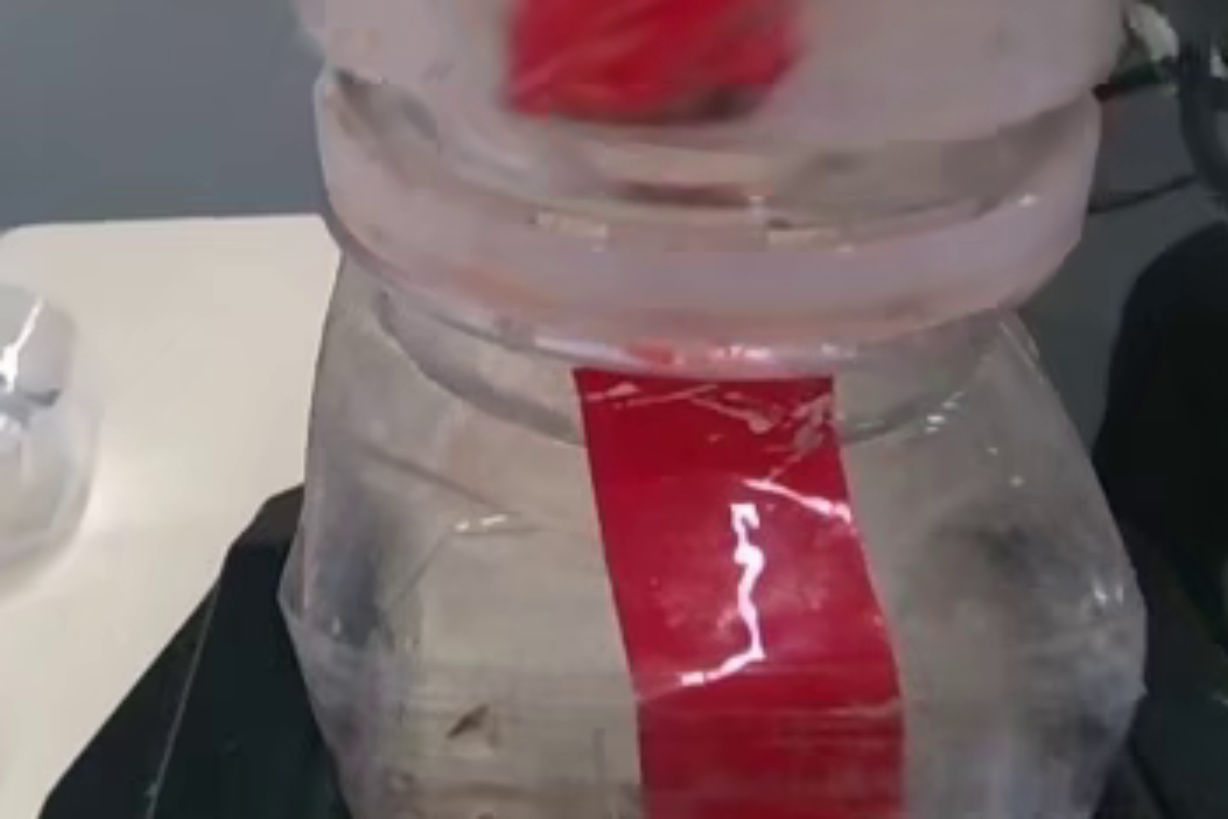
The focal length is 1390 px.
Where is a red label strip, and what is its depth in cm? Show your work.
Pixel: (753, 628)
Edge pixels: (646, 795), (904, 767)
Apparent size = √((904 − 646)² + (795 − 767)²) = 260 px
Actual size ≈ 1.1 cm
Depth = focal length × actual size ÷ apparent size = 1390 × 1.1 ÷ 260 = 5.9 cm
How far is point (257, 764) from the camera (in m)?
0.06
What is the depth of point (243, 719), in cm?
6.6
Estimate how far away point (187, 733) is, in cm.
6.5
